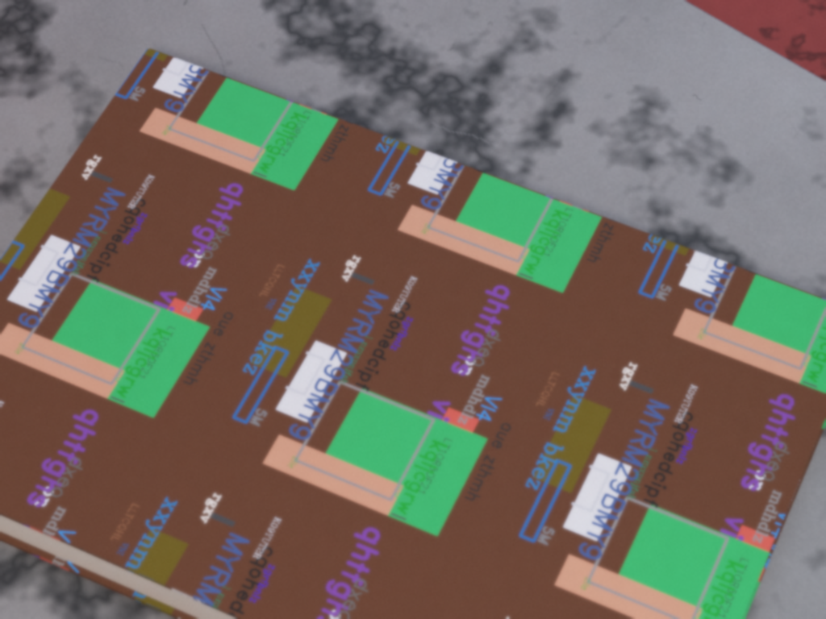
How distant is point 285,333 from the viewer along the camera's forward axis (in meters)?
0.44

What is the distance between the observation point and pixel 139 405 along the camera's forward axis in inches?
16.81

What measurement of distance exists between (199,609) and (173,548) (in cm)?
1.3

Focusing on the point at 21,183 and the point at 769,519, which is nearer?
the point at 769,519

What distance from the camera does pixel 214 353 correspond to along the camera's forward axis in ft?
1.42

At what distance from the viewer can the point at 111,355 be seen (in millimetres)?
434

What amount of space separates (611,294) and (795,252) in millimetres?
50

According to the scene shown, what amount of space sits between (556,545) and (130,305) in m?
0.10

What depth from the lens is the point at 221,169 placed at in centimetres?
46.0

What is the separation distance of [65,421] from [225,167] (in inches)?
2.78

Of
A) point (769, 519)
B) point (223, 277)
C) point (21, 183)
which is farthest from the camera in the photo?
point (21, 183)

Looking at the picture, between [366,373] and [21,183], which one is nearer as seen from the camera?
[366,373]

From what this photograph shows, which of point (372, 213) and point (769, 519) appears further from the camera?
point (372, 213)

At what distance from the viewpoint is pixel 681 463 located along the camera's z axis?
420mm

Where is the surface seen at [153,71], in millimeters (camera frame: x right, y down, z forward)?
(-58, -54, 475)

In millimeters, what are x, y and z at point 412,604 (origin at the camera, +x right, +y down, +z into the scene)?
(0, 56, 403)

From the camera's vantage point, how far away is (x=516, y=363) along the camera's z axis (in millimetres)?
433

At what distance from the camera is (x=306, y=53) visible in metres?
0.50

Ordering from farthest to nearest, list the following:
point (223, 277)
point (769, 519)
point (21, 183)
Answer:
point (21, 183) > point (223, 277) > point (769, 519)

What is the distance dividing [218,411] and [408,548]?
49 millimetres

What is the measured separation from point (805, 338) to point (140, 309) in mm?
138

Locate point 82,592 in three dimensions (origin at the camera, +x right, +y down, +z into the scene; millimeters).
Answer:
(-66, 56, 420)

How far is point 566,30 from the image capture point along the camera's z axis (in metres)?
0.50
